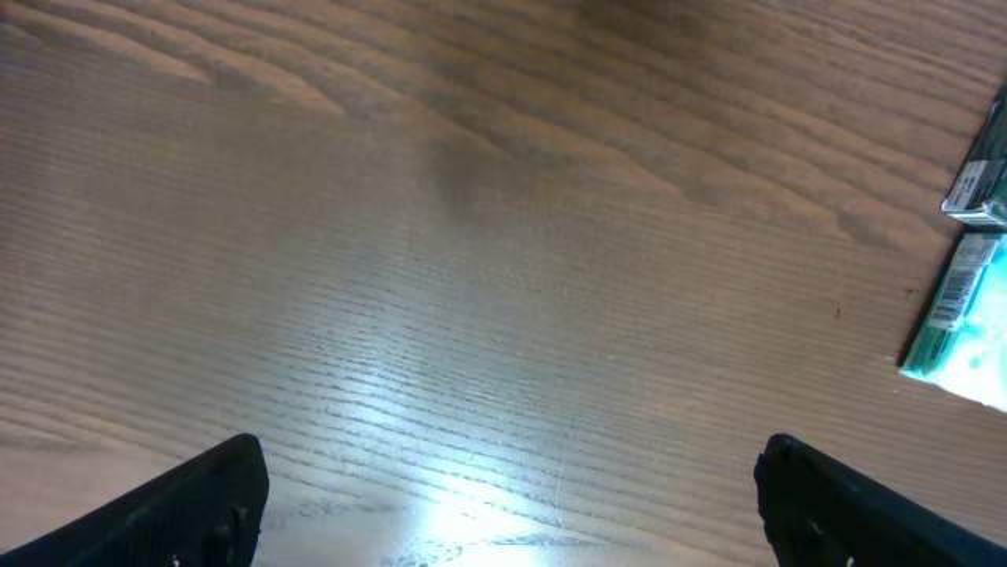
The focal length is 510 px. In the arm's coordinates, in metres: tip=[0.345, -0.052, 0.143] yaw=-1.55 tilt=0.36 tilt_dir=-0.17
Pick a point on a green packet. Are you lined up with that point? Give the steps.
Green packet: at (955, 359)
Going straight down, the gripper lands at: (483, 321)
Offset right in the picture ≈ 0.218 m
Offset up in the picture ≈ -0.013 m
Picture right, in the arm's axes = (cos(yaw), sin(yaw)) = (cos(-1.55), sin(-1.55)) = (0.021, -1.000)
Picture up, in the arm's axes = (-sin(yaw), cos(yaw)) = (1.000, 0.021)
Move = offset right × picture right + offset up × picture up = 0.218 × (0.021, -1.000) + (-0.013) × (1.000, 0.021) = (-0.008, -0.218) m
Target = tip + move = (0.345, -0.052) + (-0.008, -0.218) = (0.337, -0.270) m
Length of the move = √((-0.008)² + (-0.218)²) = 0.218 m
Lined up (within 0.02 m)? 0.218 ≥ 0.02, so no
